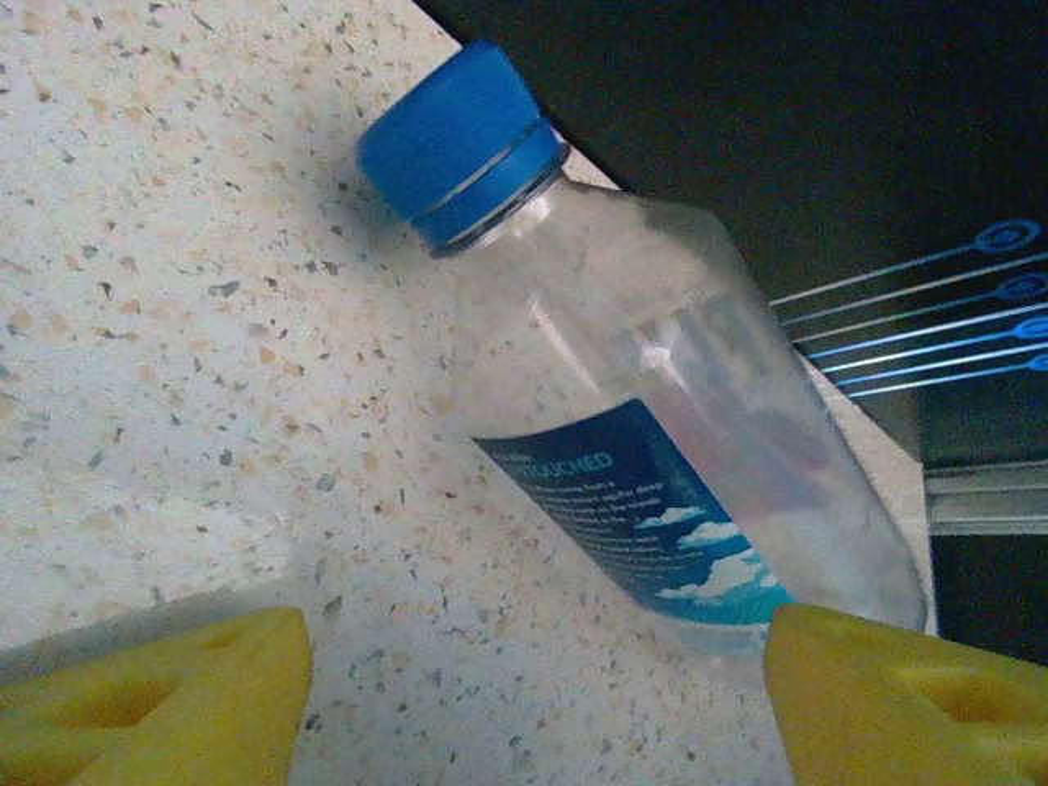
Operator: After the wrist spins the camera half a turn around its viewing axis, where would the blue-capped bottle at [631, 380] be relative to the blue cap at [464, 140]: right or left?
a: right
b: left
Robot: b: left
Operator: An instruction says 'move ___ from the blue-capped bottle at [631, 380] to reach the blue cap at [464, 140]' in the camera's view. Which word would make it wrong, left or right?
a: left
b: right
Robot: b: right
